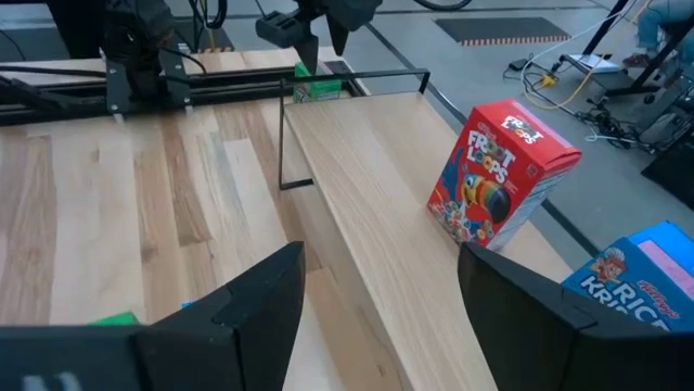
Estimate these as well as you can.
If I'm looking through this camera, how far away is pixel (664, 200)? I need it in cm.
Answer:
about 205.9cm
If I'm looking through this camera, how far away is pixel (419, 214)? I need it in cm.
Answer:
about 34.2cm
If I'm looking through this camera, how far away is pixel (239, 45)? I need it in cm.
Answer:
about 235.9cm
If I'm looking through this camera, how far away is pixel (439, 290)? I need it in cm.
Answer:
about 29.0cm
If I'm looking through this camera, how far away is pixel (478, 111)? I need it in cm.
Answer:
about 26.0cm
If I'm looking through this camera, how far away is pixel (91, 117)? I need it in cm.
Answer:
about 55.7cm
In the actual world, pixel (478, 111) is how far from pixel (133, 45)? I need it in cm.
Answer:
about 49.4cm
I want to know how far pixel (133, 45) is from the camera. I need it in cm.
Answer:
about 49.6cm
